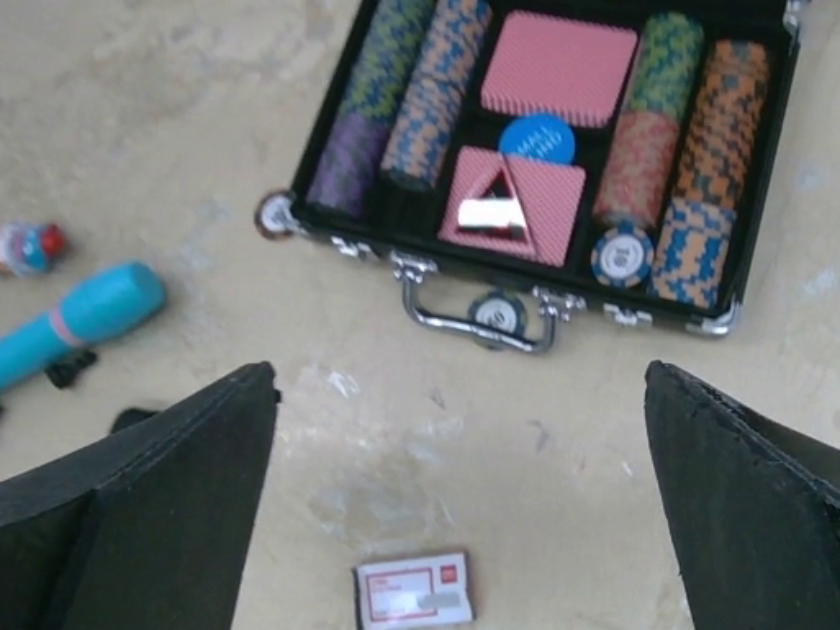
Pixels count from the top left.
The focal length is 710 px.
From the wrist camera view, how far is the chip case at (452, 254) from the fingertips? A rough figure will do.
About 299 millimetres.
